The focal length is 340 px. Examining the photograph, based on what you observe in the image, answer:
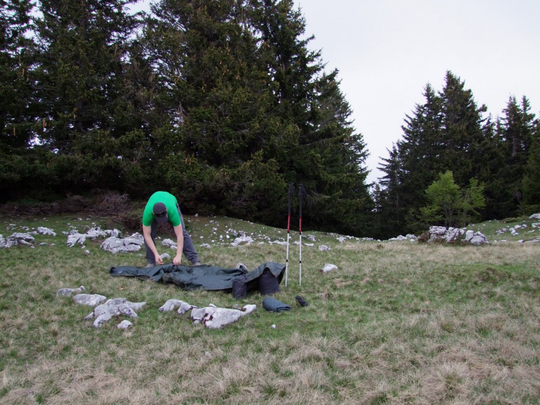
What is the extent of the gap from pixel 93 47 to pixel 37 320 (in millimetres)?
18973

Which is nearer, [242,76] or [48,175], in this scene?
[48,175]

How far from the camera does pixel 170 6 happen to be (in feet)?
71.8

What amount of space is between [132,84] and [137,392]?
69.2 ft

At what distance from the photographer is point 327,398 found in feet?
8.87

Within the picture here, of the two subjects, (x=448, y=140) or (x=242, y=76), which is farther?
(x=448, y=140)

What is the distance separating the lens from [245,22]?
23578 millimetres

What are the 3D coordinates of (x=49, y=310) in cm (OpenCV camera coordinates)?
(-303, 149, 464)

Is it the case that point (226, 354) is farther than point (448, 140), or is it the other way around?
point (448, 140)

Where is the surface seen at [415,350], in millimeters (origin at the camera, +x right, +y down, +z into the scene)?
(1512, 1539, 3502)

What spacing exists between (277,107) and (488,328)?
20.8 m

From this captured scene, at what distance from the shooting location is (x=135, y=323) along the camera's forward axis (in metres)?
4.37

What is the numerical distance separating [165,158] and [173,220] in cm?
1214

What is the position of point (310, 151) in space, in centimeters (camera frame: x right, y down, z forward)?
(272, -347, 2278)

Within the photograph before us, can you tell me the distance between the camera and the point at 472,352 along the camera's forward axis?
3377 millimetres

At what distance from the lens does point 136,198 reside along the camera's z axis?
1981cm

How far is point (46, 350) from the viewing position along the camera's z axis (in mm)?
3615

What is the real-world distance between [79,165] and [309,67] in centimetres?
1655

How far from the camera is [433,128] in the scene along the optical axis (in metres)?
42.1

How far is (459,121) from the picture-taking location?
1690 inches

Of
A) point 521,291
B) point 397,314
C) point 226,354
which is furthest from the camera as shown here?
point 521,291

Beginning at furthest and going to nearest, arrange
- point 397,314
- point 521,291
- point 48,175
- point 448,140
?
point 448,140
point 48,175
point 521,291
point 397,314

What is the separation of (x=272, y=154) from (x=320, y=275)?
14.9 meters
